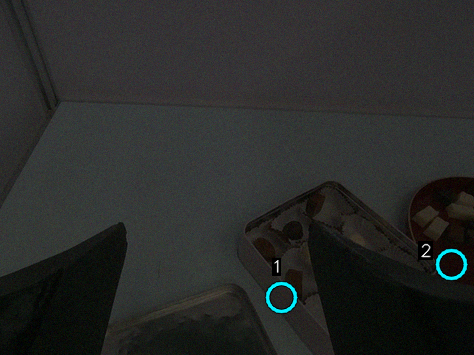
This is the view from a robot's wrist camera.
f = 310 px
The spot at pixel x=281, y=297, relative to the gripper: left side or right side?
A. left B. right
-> B.
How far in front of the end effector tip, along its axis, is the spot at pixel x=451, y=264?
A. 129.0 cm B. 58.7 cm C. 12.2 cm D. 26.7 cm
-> C.
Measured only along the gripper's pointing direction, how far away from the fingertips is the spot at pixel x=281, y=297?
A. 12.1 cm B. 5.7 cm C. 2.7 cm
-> B.
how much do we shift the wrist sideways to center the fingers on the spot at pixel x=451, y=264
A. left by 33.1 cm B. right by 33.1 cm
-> B.
